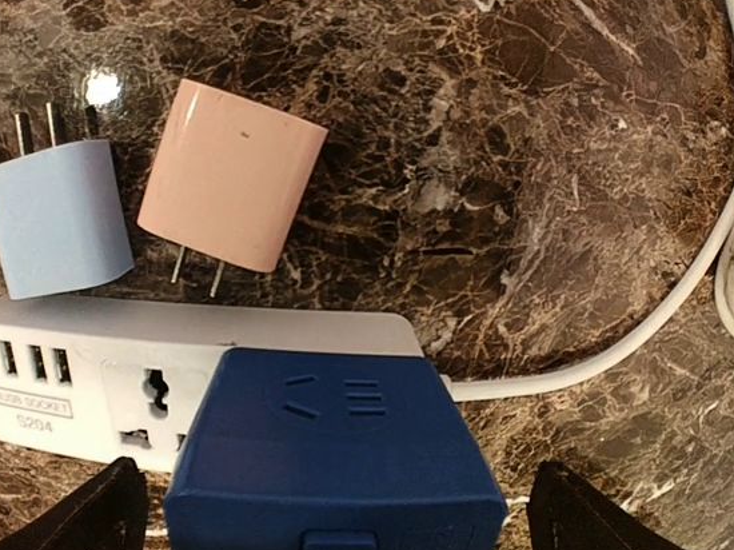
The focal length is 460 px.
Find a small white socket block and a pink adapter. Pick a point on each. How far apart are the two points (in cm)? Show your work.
Small white socket block: at (72, 346), depth ≈ 11.9 cm
Pink adapter: at (232, 175), depth ≈ 11.3 cm
Offset in the image plane ≈ 7.1 cm
Depth offset = 11.9 - 11.3 = 0.6 cm
Straight-line distance = sqrt(offset in the image plane^2 + depth offset^2) = sqrt(7.1^2 + 0.6^2) = 7.1 cm
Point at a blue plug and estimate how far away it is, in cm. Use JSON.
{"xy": [331, 461], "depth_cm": 7.6}
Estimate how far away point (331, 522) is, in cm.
6.6
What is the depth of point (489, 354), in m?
0.160
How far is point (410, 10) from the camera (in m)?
0.128
